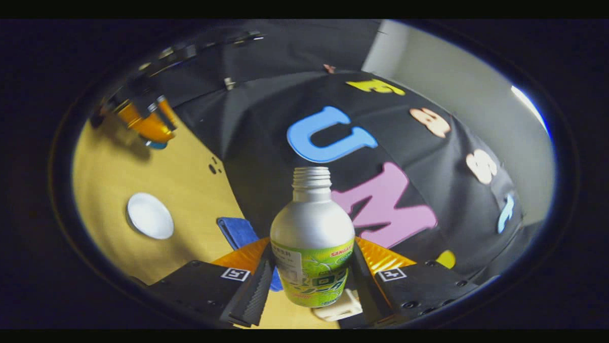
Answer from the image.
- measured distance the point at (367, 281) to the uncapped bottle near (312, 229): 5.3 centimetres
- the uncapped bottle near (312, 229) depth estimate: 9.6 centimetres
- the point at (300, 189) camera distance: 11.0 centimetres
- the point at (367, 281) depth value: 6.9 centimetres
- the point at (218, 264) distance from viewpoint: 8.2 centimetres
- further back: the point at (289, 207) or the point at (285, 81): the point at (285, 81)
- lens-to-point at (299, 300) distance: 10.5 centimetres
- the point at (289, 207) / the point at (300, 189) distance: 1.7 centimetres
